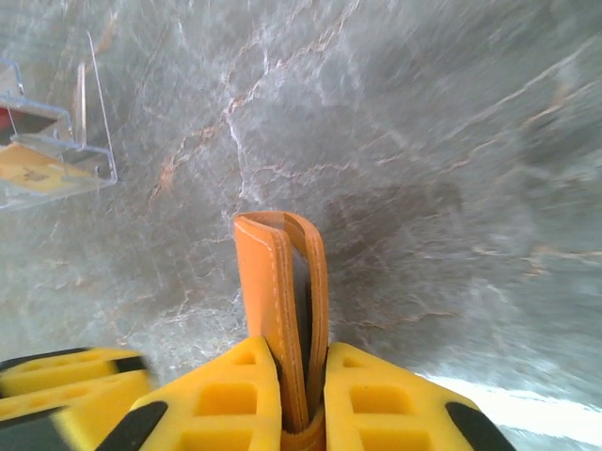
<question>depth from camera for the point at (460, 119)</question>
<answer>12.7 centimeters</answer>
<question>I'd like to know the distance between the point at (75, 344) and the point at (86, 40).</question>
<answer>25.7 centimeters</answer>
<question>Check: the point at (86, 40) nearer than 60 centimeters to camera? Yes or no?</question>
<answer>yes</answer>
